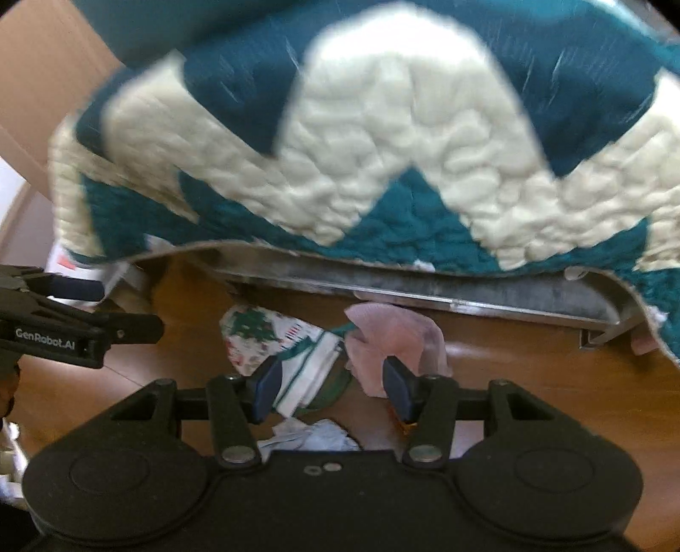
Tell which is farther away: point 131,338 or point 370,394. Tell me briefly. Point 370,394 sits farther back.
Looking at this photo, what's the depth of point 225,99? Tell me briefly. Maybe 5.0 inches.
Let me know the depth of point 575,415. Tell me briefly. It's about 13.1 inches away.
